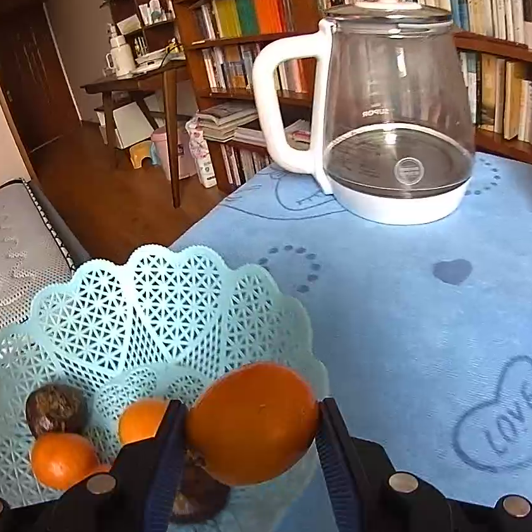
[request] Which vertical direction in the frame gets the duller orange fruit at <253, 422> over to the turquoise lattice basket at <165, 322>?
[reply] up
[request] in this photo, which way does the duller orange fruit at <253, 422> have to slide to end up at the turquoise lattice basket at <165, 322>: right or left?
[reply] left
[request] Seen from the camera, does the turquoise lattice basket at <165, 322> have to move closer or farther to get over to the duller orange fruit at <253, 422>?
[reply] closer
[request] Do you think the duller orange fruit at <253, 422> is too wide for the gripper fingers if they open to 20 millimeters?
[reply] yes
